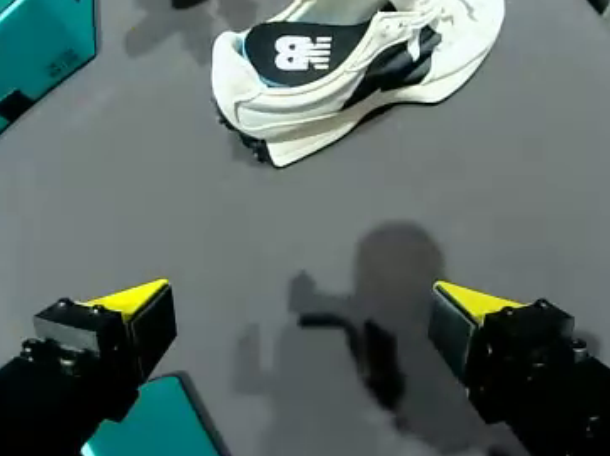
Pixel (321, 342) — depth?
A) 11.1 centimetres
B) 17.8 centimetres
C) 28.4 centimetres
C) 28.4 centimetres
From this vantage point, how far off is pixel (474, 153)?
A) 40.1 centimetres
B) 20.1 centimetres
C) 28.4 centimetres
C) 28.4 centimetres
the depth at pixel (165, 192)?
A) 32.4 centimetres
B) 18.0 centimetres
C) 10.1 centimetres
A) 32.4 centimetres
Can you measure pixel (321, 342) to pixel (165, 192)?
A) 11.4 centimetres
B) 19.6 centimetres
B) 19.6 centimetres
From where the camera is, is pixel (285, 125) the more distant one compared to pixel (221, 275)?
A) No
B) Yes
A) No
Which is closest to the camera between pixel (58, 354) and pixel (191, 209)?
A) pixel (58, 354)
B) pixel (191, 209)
A) pixel (58, 354)
